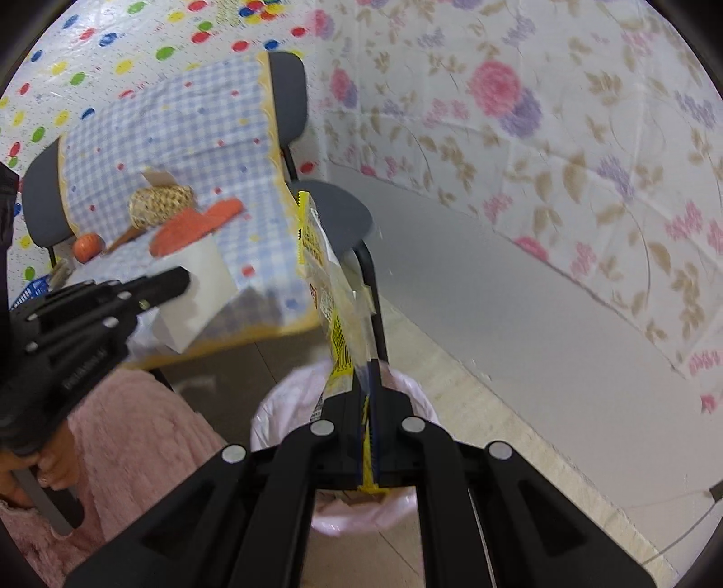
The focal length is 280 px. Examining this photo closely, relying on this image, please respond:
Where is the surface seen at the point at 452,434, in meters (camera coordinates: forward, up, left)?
(0.603, -0.315, -0.223)

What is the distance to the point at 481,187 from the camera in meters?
0.460

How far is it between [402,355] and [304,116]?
2.225 ft

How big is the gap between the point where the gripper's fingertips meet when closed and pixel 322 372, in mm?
321

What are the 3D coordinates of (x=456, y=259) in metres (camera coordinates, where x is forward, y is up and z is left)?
(0.602, 0.103, -0.216)

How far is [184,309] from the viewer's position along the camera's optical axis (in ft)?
0.505

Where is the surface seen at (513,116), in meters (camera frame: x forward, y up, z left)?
(0.330, 0.310, -0.251)

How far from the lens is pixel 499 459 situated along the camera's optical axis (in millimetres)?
61

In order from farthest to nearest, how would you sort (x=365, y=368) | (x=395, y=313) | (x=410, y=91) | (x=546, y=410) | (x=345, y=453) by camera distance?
(x=395, y=313), (x=546, y=410), (x=410, y=91), (x=365, y=368), (x=345, y=453)

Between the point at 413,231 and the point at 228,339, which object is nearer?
the point at 228,339

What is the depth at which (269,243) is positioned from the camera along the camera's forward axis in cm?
34.2

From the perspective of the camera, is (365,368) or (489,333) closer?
(365,368)

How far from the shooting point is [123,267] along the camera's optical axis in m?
0.317

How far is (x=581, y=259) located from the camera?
34.5 cm

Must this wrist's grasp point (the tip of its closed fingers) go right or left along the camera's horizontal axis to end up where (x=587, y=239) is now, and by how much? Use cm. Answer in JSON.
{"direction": "right", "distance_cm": 35.6}

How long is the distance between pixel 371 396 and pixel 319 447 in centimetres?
3.0

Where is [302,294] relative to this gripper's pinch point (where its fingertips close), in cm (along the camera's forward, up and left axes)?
(21.3, 5.0, 7.4)

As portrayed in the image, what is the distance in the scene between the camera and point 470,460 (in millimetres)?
69

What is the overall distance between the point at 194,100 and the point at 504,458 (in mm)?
727

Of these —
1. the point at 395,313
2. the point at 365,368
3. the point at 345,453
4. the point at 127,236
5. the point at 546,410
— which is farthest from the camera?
the point at 395,313

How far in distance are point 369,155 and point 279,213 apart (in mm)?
409

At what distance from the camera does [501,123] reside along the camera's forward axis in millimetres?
355

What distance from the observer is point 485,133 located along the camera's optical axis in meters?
0.390

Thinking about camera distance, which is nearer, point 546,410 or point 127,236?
point 127,236

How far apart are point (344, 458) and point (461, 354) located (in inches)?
28.37

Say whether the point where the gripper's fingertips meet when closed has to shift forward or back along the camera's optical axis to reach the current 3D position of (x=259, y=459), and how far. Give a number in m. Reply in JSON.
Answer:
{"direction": "back", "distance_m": 0.060}

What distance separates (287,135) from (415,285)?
20.39 inches
